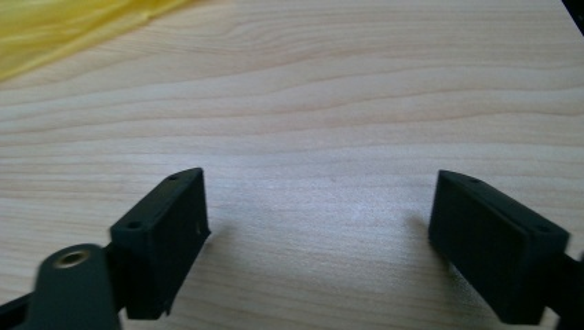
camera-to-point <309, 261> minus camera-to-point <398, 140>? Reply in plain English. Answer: -2.2 centimeters, approximately.
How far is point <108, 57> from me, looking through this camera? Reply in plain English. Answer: 15.7 centimeters from the camera.
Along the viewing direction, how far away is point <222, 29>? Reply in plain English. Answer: Estimated at 16.4 centimeters.
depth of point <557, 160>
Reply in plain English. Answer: Close to 11.4 centimeters.
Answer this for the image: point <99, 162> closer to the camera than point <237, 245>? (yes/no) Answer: No
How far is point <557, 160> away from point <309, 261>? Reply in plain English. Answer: Just about 10.3 centimeters.
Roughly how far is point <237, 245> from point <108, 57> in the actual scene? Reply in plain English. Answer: About 12.8 centimeters.
